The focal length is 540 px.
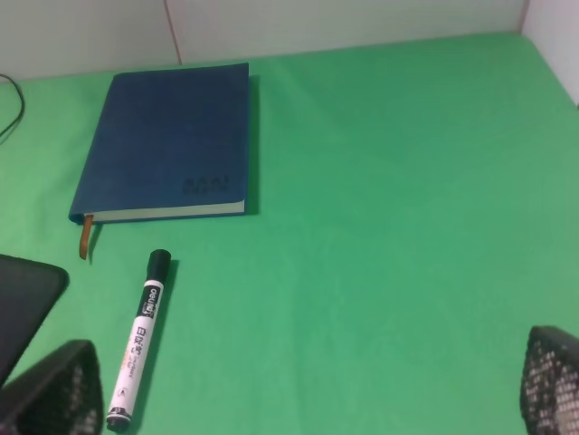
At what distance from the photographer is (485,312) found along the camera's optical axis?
409 millimetres

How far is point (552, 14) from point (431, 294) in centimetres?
37.8

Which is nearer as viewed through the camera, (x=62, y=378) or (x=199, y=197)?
(x=62, y=378)

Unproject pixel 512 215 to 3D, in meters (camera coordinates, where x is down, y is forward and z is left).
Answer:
(-0.005, 0.472, -0.193)

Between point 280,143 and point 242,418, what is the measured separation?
288 millimetres

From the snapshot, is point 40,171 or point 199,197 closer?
point 199,197

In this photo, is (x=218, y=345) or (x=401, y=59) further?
(x=401, y=59)

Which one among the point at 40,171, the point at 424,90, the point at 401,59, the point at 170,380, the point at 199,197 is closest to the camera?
the point at 170,380

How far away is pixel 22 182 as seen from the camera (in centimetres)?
54.7

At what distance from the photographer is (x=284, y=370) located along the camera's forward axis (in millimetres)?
389

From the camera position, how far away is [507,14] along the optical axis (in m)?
0.66

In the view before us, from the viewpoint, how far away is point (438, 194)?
1.627ft

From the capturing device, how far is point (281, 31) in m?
0.66

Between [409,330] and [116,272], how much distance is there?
244 mm

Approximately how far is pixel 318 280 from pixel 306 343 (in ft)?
0.19

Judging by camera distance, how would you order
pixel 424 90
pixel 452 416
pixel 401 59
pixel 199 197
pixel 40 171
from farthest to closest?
pixel 401 59 > pixel 424 90 > pixel 40 171 > pixel 199 197 > pixel 452 416

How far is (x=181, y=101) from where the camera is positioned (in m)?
0.59

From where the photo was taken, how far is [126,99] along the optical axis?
0.60 meters

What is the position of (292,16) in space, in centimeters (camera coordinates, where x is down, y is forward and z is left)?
(-24.1, 64.8, -0.6)

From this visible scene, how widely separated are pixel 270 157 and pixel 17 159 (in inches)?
10.37

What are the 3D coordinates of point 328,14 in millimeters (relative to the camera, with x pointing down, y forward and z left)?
(-244, 649, -49)

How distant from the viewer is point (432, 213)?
48.1cm

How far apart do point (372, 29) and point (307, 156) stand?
0.22m
